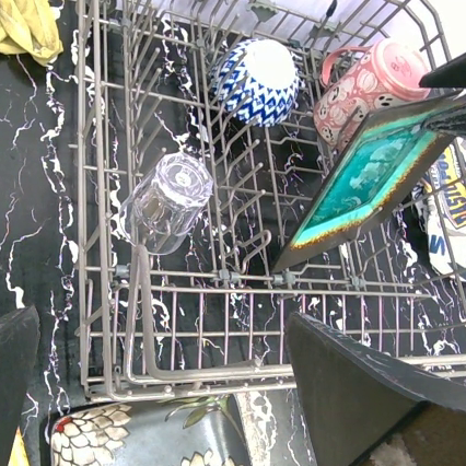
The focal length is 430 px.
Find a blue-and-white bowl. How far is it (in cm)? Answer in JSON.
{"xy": [264, 79], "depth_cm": 50.0}
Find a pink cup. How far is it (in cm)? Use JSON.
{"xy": [383, 79], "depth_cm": 47.8}
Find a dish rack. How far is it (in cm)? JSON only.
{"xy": [208, 306], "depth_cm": 48.7}
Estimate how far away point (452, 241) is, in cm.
61.9
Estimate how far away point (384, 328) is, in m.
0.57
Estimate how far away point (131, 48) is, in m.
0.54
